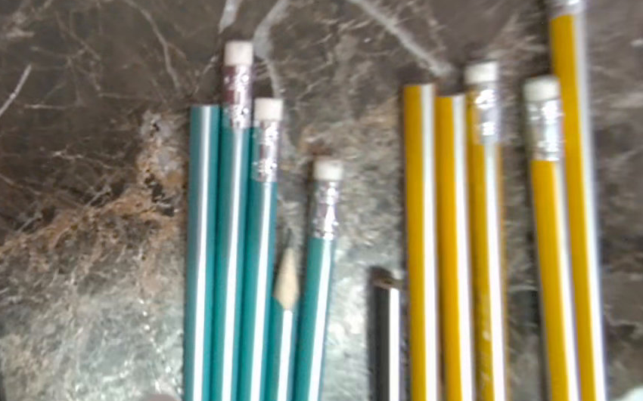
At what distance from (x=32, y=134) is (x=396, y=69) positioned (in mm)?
96

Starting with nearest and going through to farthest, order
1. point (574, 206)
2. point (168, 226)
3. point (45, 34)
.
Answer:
point (45, 34) → point (168, 226) → point (574, 206)

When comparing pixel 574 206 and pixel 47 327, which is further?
pixel 574 206

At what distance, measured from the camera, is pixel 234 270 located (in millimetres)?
134

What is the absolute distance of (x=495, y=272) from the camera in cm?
15.7

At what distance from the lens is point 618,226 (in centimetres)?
17.3

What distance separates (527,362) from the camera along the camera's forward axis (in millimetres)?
175

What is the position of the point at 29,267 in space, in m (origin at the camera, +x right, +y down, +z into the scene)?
(-0.078, 0.018, 0.122)

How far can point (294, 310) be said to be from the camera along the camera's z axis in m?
0.142

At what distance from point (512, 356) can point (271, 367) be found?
7.1 cm

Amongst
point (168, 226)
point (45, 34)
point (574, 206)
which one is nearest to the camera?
point (45, 34)

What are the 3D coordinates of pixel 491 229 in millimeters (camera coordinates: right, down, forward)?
(40, 7, 153)

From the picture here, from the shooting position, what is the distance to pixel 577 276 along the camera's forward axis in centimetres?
16.5

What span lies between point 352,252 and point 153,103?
0.067 m

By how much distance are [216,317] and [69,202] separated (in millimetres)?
49

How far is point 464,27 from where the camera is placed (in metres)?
0.146

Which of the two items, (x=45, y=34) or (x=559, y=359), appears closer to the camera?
(x=45, y=34)

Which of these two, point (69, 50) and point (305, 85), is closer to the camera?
point (69, 50)

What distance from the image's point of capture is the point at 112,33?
4.62 inches

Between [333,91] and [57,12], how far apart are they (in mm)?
73

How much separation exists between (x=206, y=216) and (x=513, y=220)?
85 mm

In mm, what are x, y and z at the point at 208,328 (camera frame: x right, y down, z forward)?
(-31, 32, 137)

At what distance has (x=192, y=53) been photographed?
0.125 m
